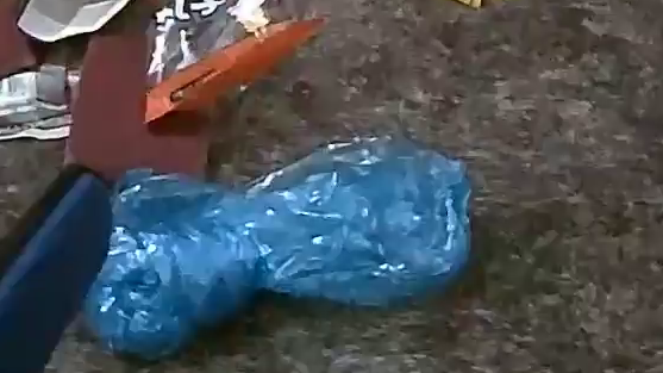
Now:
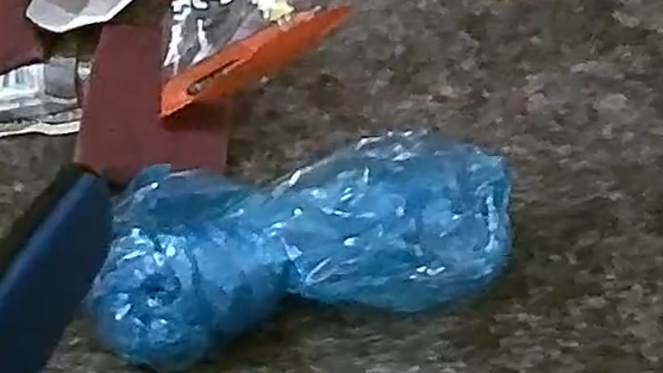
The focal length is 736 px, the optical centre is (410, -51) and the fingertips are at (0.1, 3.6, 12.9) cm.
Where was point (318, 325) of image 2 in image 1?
[288, 318]
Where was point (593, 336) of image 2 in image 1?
[547, 331]
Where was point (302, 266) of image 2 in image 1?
[273, 262]
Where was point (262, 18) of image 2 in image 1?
[240, 29]
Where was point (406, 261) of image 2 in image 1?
[370, 258]
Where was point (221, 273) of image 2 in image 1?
[198, 268]
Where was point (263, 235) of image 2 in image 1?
[237, 233]
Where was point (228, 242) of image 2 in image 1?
[204, 240]
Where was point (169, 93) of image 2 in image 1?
[153, 100]
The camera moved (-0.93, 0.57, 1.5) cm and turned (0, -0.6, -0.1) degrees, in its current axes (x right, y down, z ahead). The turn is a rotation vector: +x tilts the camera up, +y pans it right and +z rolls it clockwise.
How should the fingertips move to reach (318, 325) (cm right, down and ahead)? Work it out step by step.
Same point in image 1: (288, 318)
Lens distortion: too large to triangulate
Depth by eye ≈ 20.2 cm
Right of the camera ≈ -2.8 cm
Down from the camera ≈ 11.5 cm
From the fingertips = (right, down, depth) - fingertips = (-2.8, 11.5, 20.2) - (0.1, 3.6, 12.9) = (-2.9, 7.9, 7.3) cm
Would closing now pinch that exact spot? no
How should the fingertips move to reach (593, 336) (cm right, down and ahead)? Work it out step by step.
Same point in image 1: (547, 331)
Lens distortion: too large to triangulate
Depth by eye ≈ 19.7 cm
Right of the camera ≈ 5.6 cm
Down from the camera ≈ 11.8 cm
From the fingertips = (right, down, depth) - fingertips = (5.6, 11.8, 19.7) - (0.1, 3.6, 12.9) = (5.5, 8.2, 6.8) cm
Would closing now pinch that exact spot? no
